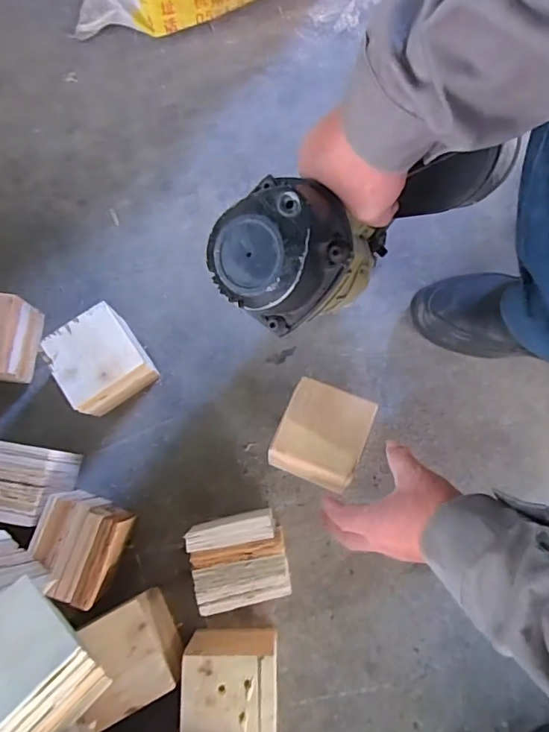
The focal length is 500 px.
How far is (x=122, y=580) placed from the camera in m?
0.590

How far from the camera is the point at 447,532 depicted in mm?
404

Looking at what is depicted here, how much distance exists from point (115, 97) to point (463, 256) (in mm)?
547

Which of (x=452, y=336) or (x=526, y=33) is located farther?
(x=452, y=336)

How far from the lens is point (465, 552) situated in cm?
39.0

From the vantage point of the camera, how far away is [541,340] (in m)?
0.530

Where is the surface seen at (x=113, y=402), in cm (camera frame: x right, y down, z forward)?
(-19.8, 4.5, 61.2)

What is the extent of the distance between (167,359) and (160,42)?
47.6cm

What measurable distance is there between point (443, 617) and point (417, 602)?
1.33 inches

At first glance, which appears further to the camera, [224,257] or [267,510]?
[267,510]

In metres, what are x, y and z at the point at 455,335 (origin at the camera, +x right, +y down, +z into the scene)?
(0.216, -0.037, 0.594)

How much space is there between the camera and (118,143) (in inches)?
28.03

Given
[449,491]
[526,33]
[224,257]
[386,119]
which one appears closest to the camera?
[526,33]

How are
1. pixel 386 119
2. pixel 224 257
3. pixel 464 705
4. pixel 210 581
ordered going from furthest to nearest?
1. pixel 464 705
2. pixel 210 581
3. pixel 224 257
4. pixel 386 119

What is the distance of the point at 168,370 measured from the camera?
63.8 centimetres

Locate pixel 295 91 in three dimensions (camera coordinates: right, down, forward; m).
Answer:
(0.031, -0.395, 0.715)

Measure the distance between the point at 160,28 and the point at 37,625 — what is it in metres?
0.763

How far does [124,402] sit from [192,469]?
0.120m

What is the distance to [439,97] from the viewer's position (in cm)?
29.4

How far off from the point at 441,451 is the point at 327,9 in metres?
0.664

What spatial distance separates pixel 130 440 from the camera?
62.2cm

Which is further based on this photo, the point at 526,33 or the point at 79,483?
the point at 79,483

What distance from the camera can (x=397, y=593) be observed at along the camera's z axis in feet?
1.900
